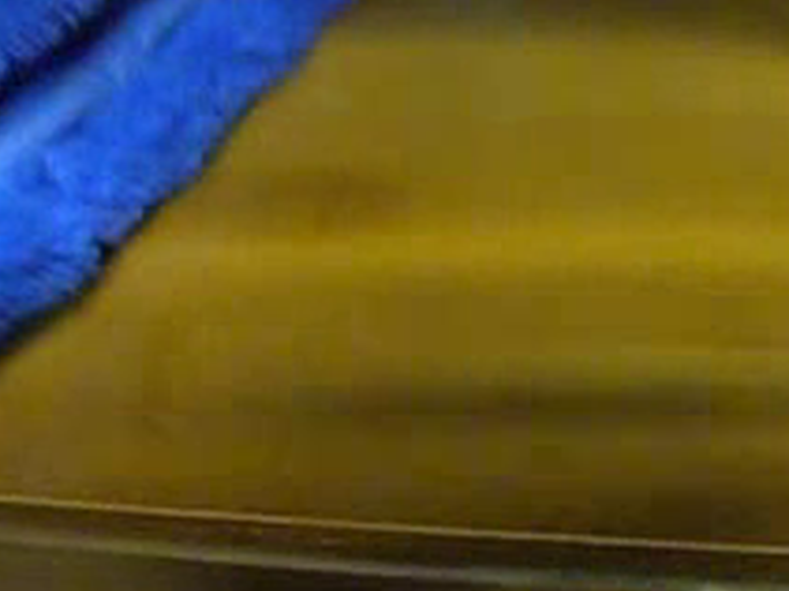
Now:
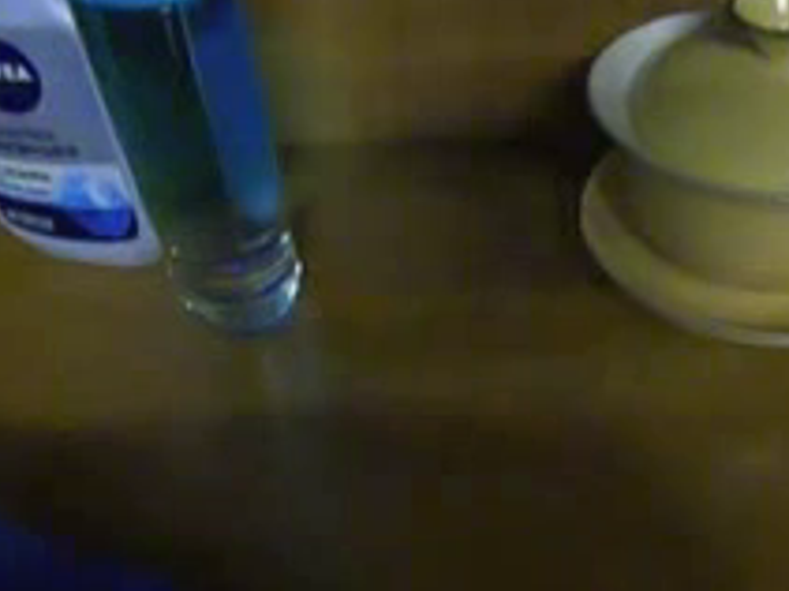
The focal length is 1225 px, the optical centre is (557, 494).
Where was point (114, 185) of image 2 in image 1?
out of view
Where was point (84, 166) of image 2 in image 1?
out of view
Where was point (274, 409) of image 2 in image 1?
out of view
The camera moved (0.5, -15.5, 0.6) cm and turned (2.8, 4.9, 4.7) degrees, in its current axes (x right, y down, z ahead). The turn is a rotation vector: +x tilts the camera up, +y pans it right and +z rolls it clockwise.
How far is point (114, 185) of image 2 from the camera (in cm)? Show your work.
Match in image 1: out of view, so can't triangulate
Depth ≈ 28.2 cm
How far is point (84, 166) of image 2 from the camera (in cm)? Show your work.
Match in image 1: out of view, so can't triangulate
Depth ≈ 27.8 cm
